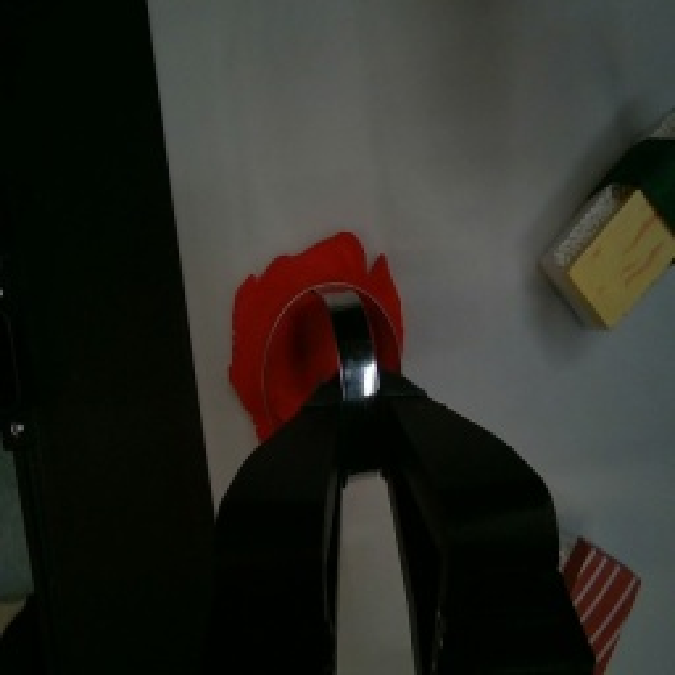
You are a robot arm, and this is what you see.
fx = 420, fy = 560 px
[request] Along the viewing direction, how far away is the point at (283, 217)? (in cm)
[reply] 22.0 cm.
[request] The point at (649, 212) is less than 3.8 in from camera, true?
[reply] Nope.
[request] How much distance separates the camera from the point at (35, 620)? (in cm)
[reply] 24.8 cm.
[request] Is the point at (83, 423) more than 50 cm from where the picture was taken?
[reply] Nope.
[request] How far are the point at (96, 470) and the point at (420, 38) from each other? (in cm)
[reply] 25.1 cm.
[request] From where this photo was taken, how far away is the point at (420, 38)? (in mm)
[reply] 215 mm.
